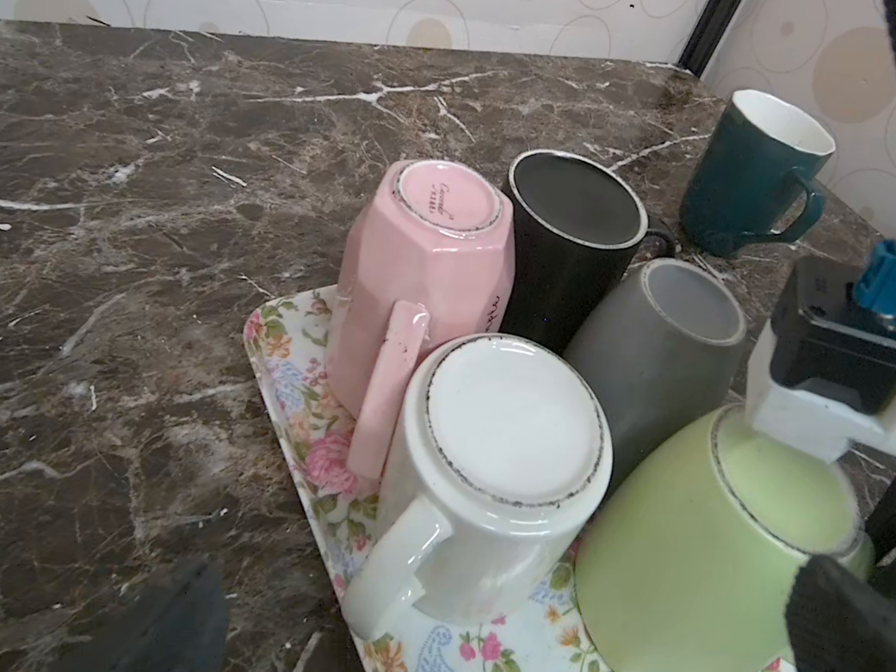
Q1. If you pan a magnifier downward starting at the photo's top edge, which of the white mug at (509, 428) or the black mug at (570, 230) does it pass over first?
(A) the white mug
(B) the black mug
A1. (B) the black mug

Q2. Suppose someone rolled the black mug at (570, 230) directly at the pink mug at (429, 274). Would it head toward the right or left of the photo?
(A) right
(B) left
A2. (B) left

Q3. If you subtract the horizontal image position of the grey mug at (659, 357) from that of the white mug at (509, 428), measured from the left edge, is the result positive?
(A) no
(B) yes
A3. (A) no

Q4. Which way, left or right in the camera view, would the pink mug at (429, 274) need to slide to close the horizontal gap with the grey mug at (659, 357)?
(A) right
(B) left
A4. (A) right

